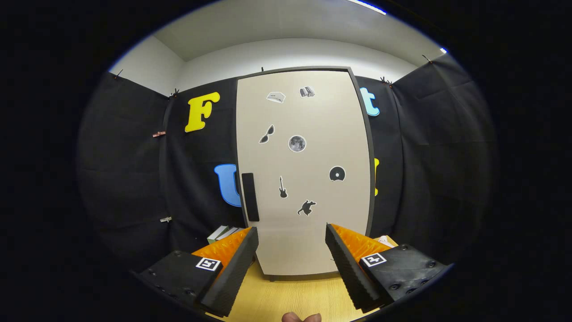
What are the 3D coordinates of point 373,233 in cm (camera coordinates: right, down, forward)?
(74.7, 68.1, 102.9)

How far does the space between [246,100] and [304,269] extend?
0.661 metres

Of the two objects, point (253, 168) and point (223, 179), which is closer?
point (253, 168)

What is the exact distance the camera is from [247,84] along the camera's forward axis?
0.366m

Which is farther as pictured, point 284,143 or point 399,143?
point 399,143

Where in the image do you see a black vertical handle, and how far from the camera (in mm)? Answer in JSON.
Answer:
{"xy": [250, 197], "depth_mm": 380}

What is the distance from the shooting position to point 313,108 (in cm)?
36.0

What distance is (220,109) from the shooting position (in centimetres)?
77.9

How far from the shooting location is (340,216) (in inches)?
14.51

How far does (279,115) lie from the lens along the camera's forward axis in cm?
36.6

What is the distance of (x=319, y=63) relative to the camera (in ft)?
2.914

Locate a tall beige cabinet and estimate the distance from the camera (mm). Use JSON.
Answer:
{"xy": [304, 179], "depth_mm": 370}

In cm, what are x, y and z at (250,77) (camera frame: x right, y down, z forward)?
(-12.2, -32.1, 36.5)

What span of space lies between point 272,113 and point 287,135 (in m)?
0.080

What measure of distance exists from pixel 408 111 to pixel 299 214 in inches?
45.60

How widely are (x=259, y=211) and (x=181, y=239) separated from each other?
103.9 centimetres

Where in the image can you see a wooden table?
[286, 297]

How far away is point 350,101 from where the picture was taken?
353 millimetres

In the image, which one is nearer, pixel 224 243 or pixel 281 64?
pixel 224 243

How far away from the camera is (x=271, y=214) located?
1.249ft
